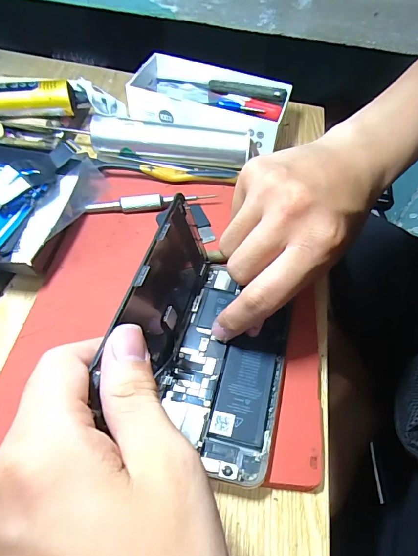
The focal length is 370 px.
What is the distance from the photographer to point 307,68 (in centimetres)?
55.4

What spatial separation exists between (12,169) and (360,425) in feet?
1.458

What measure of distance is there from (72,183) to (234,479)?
252mm

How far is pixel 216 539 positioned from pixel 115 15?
0.616 m

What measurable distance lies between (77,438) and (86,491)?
1.6cm

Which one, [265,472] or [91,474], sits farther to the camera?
[265,472]

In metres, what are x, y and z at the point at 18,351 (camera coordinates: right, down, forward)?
(-0.118, 0.046, 0.237)

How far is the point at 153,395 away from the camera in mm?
145

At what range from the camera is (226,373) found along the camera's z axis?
224 millimetres

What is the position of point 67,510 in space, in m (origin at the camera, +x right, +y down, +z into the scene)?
(-0.037, 0.062, 0.098)

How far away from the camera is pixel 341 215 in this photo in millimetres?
193

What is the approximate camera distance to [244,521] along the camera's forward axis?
0.189 m

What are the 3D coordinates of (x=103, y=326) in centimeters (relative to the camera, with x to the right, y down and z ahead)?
(-7.2, 3.4, 25.9)

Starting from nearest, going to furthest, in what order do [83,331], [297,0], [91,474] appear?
1. [91,474]
2. [83,331]
3. [297,0]

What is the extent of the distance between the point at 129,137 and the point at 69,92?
0.070 meters

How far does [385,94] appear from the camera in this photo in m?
0.251

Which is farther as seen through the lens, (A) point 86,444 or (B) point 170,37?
(B) point 170,37

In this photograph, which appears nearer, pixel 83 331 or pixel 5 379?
pixel 5 379

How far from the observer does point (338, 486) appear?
0.387 m

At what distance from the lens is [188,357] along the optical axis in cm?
23.0

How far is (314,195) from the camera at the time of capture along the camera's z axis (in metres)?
0.189

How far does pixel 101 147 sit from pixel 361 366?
0.392 m

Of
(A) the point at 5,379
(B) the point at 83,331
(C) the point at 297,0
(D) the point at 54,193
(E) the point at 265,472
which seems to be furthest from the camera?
(C) the point at 297,0
